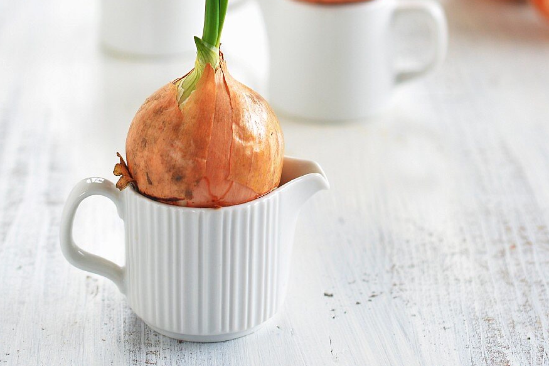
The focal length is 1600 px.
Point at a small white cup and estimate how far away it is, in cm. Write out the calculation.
Pixel: (201, 256)
Opposite edges: (70, 262), (292, 248)
Span in pixels = √((292 − 70)² + (262 − 248)²) = 222 px
Physical span ≈ 8.9 cm
Depth = focal length × physical span / span in pixels = 1600 × 8.9 / 222 = 64.1 cm
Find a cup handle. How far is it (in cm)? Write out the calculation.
Pixel: (67, 230)
Opposite edges: (85, 179), (96, 273)
Span in pixels = √((96 − 85)² + (273 − 179)²) = 95 px
Physical span ≈ 3.8 cm
Depth = focal length × physical span / span in pixels = 1600 × 3.8 / 95 = 64.0 cm
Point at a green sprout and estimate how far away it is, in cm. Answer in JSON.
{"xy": [209, 25], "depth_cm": 61.6}
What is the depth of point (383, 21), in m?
0.829
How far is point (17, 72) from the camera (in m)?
0.899
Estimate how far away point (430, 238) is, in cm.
73.3
